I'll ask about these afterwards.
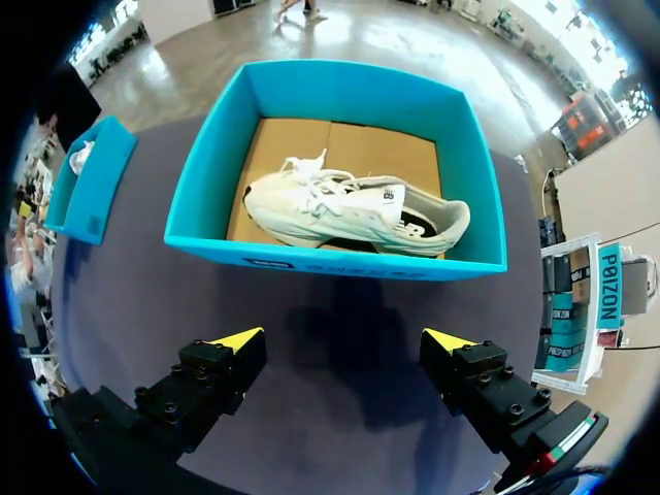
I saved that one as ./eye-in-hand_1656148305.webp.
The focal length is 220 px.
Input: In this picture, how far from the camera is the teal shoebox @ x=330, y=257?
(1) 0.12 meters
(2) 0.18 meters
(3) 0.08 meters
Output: 2
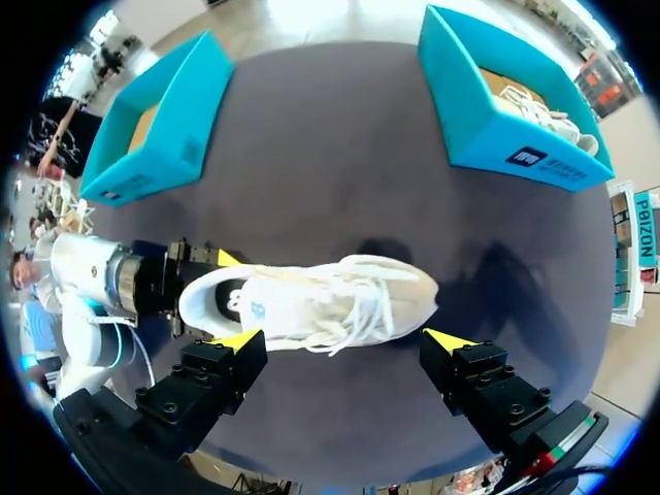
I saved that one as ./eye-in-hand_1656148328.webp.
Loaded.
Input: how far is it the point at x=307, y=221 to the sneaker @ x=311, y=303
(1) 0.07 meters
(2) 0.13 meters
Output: 2
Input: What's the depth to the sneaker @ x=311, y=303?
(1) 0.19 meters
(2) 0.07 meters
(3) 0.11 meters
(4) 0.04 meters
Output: 1
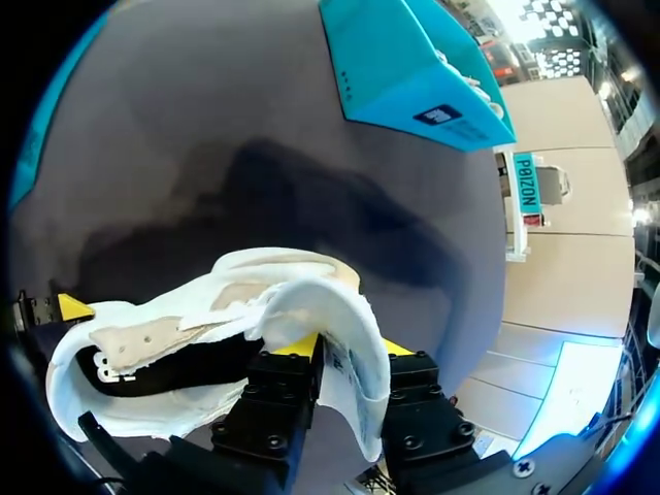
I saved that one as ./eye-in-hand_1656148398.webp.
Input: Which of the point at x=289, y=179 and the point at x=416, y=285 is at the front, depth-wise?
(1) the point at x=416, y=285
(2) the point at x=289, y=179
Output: 2
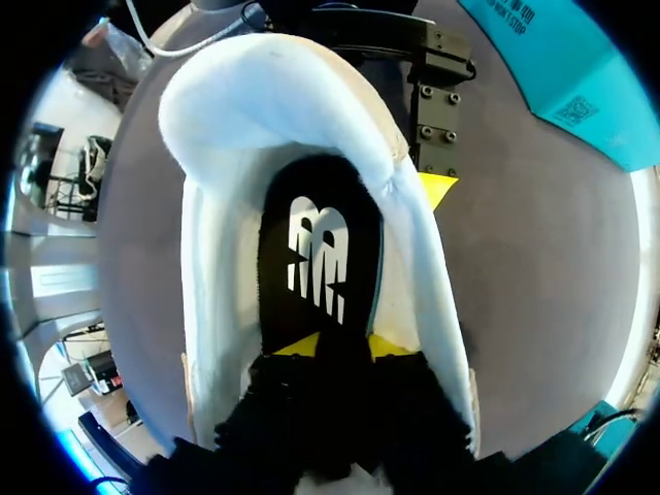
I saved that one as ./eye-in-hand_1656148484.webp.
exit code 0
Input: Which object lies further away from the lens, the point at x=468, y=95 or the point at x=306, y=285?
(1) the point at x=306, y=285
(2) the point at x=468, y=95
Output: 2
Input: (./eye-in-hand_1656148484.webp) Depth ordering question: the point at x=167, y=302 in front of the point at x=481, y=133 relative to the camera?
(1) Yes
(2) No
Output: 2
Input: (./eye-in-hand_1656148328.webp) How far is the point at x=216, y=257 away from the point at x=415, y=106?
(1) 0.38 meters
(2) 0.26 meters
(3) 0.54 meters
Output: 1
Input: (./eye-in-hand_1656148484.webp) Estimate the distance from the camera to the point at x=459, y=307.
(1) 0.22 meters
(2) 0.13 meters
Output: 2
